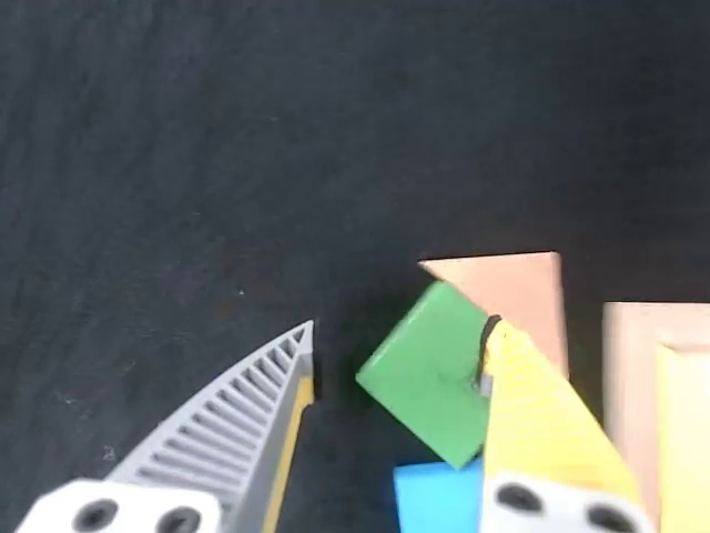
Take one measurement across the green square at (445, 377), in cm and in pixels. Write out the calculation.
Physical span ≈ 3.1 cm
Endpoints: (405, 426), (482, 335)
Span in the image = √((482 - 405)² + (426 - 335)²) = 119 px
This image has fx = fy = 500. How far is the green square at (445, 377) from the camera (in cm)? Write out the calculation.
Distance from the camera = focal length × physical span / span in the image = 500 × 3.1 / 119 = 13.0 cm
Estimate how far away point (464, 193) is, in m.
0.137
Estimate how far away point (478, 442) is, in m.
0.130
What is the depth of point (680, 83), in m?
0.136
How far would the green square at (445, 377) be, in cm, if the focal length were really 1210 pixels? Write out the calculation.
Distance from the camera = focal length × physical span / span in the image = 1210 × 3.1 / 119 = 31.5 cm
